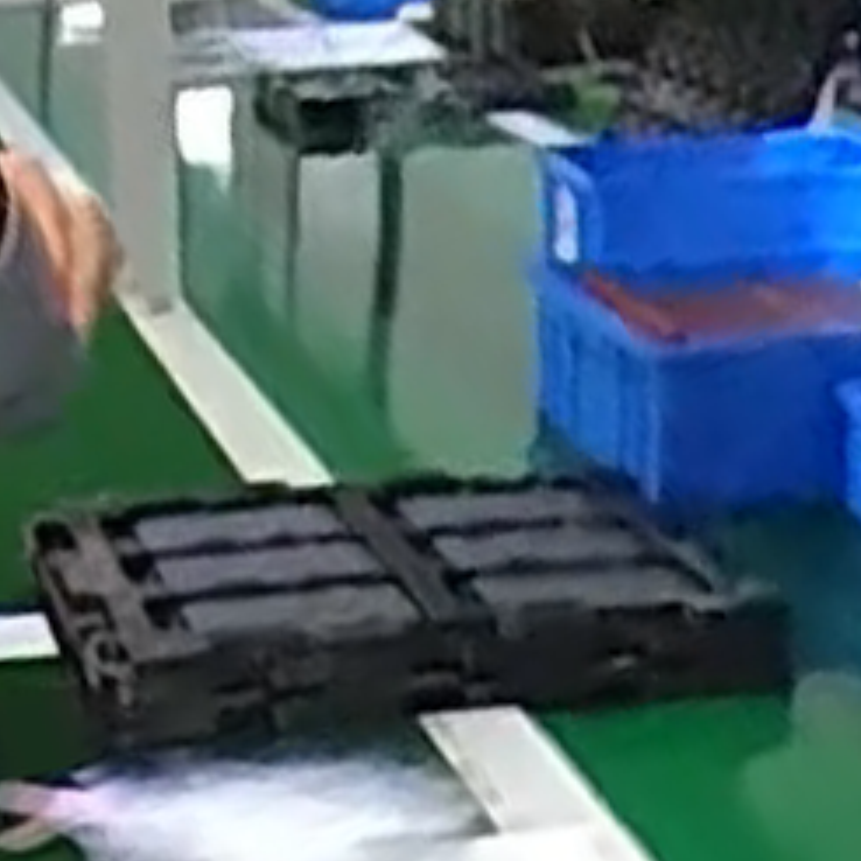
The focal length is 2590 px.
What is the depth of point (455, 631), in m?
1.102
